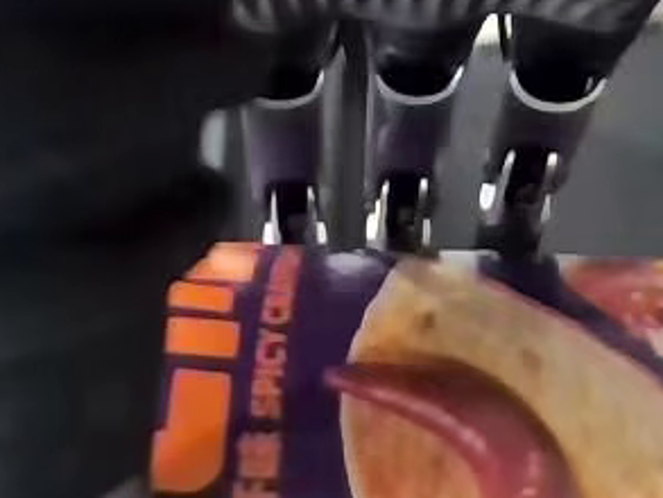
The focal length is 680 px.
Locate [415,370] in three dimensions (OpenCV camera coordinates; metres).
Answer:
(0.011, 0.017, 0.094)

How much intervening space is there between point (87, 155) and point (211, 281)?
0.054m

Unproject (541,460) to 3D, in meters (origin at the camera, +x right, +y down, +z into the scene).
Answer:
(0.027, 0.028, 0.089)

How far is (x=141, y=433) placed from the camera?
0.060 metres

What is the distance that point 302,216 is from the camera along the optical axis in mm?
149

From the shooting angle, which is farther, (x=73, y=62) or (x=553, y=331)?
(x=553, y=331)

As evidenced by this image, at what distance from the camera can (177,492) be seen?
0.276ft

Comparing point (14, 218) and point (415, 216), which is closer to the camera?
point (14, 218)

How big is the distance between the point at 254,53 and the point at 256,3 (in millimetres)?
20

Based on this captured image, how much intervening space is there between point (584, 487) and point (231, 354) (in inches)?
1.95

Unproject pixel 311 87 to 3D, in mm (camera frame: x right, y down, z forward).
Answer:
(-4, -27, 121)

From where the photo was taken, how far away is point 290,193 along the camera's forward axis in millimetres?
142

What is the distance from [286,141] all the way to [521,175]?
0.042m

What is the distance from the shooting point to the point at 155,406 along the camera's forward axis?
0.061 m

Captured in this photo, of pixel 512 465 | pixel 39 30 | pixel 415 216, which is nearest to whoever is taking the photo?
pixel 39 30

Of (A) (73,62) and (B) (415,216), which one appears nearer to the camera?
(A) (73,62)

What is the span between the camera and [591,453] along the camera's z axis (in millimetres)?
90

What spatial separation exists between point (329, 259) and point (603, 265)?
0.142ft

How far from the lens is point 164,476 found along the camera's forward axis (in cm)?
8.5

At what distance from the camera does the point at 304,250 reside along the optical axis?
10.6 centimetres

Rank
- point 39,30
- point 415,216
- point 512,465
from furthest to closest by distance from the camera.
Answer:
1. point 415,216
2. point 512,465
3. point 39,30

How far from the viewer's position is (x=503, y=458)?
0.289ft
